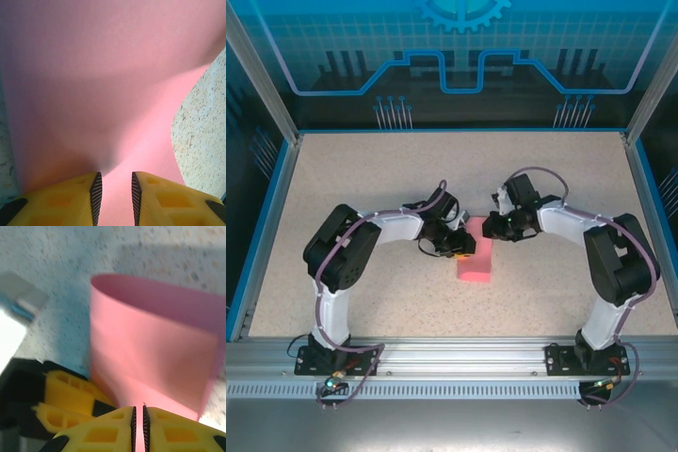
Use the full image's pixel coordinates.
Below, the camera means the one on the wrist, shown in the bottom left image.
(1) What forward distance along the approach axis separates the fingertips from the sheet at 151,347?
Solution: 1.9 inches
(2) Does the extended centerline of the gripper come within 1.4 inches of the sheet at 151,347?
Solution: yes
